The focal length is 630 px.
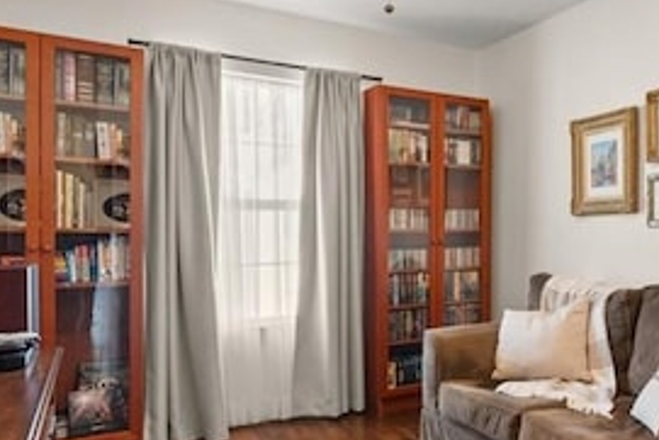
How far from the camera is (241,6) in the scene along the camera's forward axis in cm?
398

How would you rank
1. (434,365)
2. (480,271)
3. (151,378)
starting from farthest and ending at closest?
(480,271) → (151,378) → (434,365)

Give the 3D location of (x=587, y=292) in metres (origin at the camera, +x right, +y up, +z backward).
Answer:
(1.25, -0.35, -2.82)

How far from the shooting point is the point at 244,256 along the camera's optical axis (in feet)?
13.0

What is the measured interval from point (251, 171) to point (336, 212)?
54 centimetres

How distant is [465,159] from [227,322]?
1821 millimetres

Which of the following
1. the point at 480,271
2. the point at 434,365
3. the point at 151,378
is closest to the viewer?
the point at 434,365

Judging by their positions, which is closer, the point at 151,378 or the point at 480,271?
the point at 151,378

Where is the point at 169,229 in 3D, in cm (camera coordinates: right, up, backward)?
(-77, -8, -365)

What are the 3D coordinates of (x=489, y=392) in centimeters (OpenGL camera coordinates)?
(68, -73, -251)

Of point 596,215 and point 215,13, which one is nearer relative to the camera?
point 596,215

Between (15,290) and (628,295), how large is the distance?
2.43m

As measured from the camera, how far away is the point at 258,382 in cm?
393

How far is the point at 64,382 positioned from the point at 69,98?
4.43 feet

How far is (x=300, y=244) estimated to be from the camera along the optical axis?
402cm

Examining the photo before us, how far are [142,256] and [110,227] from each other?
0.22 meters

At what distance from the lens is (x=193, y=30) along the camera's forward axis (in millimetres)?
3893

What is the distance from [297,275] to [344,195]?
1.87 feet

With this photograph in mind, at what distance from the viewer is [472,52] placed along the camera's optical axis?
453cm

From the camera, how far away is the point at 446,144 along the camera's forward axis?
163 inches

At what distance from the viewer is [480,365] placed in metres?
2.94

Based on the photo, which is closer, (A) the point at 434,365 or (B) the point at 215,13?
(A) the point at 434,365

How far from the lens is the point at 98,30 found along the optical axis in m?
3.76
